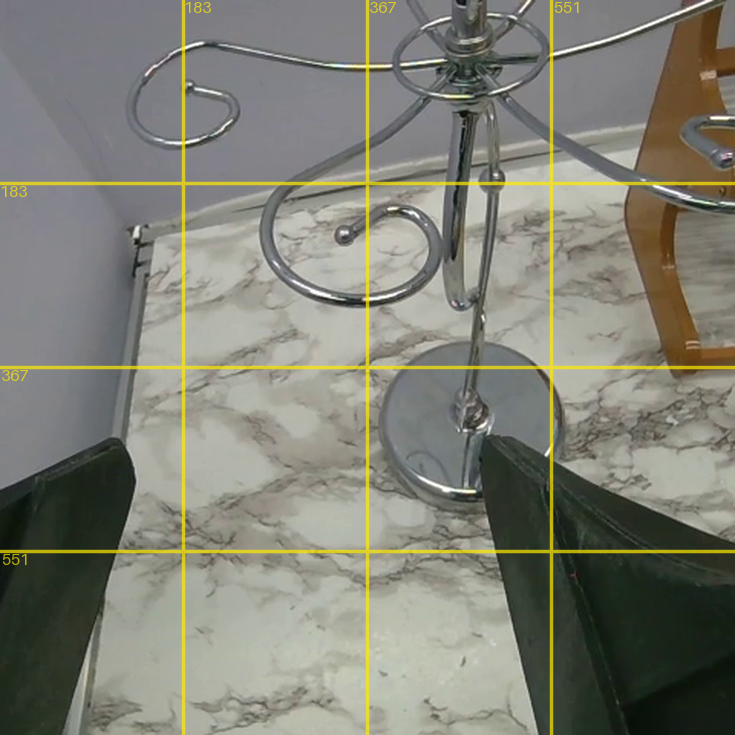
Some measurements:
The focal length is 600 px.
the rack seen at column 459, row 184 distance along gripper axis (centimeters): 13.5
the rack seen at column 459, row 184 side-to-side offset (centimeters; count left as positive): -6.0
